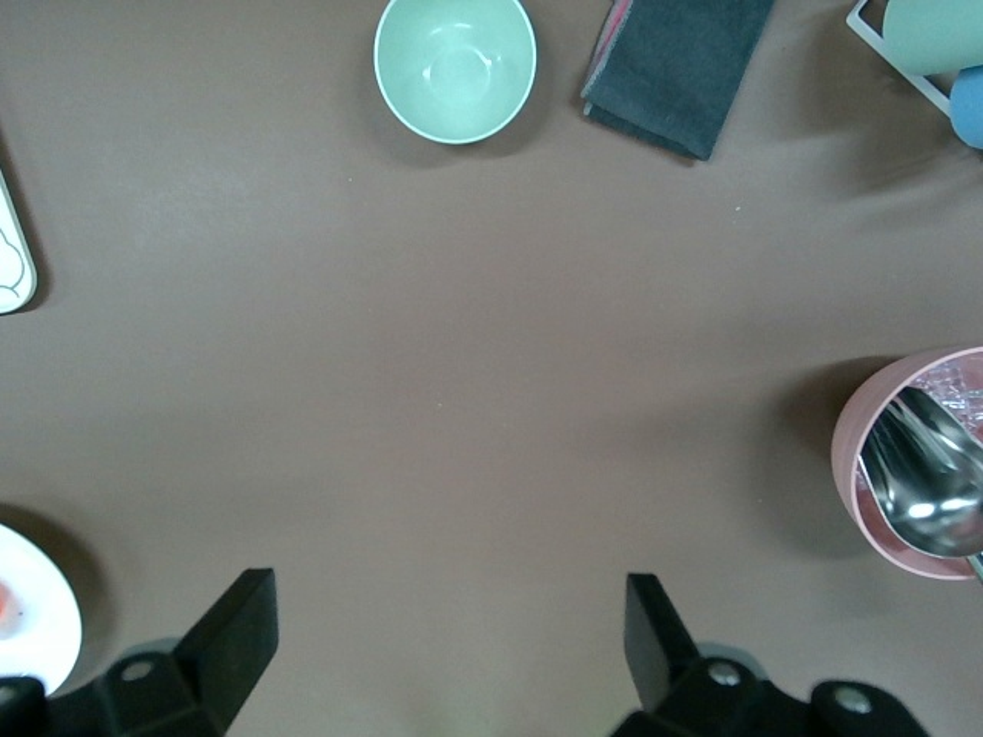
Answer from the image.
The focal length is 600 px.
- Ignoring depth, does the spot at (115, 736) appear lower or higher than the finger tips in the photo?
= Lower
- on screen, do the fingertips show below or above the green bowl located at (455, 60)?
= Below
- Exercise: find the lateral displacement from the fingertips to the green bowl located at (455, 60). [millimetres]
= left: 18
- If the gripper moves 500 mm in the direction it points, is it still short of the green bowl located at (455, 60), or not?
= No
